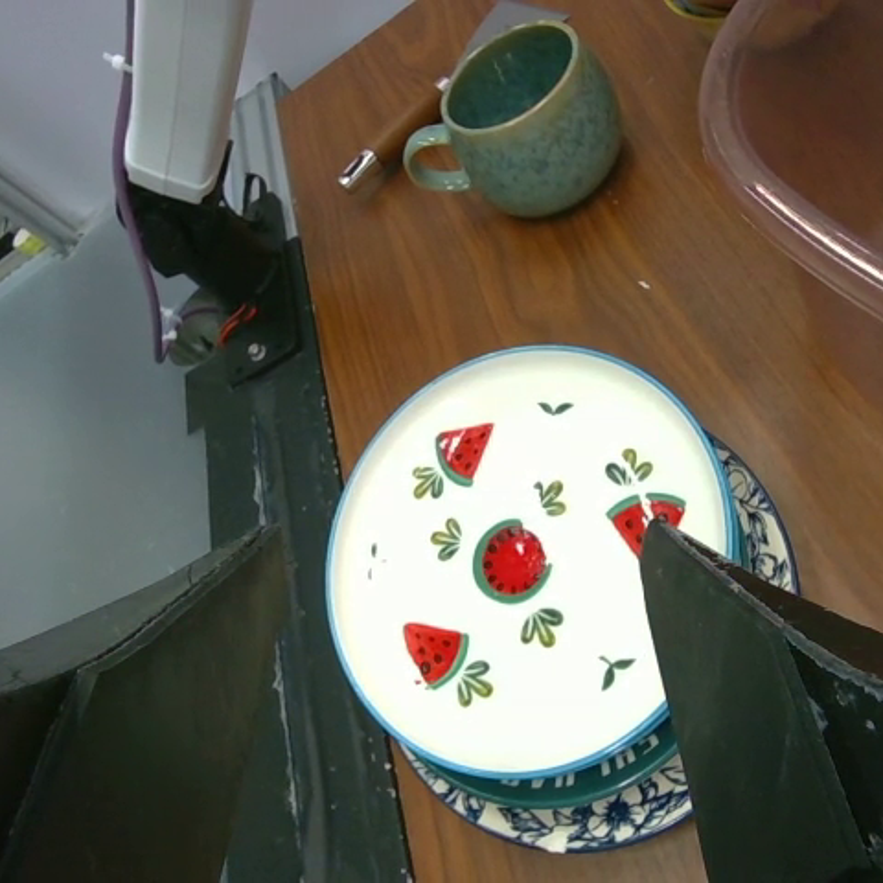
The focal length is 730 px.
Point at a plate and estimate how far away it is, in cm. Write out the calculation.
Position in the image: (492, 624)
Edge pixels: (433, 759), (615, 359)
Size in the image = sqrt((615 - 433)**2 + (759 - 359)**2) = 439 px
Actual size ~ 20.3 cm
Depth = focal length * actual size / size in the image = 730 * 20.3 / 439 = 33.8 cm
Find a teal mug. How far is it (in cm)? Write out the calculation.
Position in the image: (552, 160)
Edge pixels: (451, 77), (602, 180)
Size in the image = sqrt((602 - 451)**2 + (180 - 77)**2) = 183 px
Actual size ~ 11.8 cm
Depth = focal length * actual size / size in the image = 730 * 11.8 / 183 = 47.1 cm
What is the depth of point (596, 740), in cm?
29.3
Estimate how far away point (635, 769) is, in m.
0.293
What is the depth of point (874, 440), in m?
0.333
